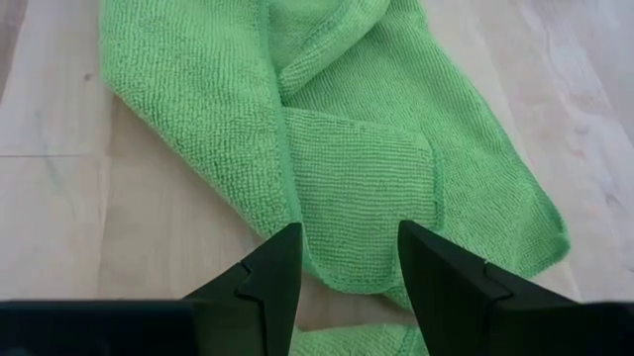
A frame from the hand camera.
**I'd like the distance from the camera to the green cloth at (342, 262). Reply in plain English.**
It's about 13.5 cm away.

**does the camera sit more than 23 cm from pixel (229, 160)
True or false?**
False.

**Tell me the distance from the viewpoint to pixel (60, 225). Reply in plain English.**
Approximately 13.0 cm.

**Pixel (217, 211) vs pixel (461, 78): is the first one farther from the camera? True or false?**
False.

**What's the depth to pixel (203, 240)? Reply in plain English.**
Estimated at 14.0 cm.

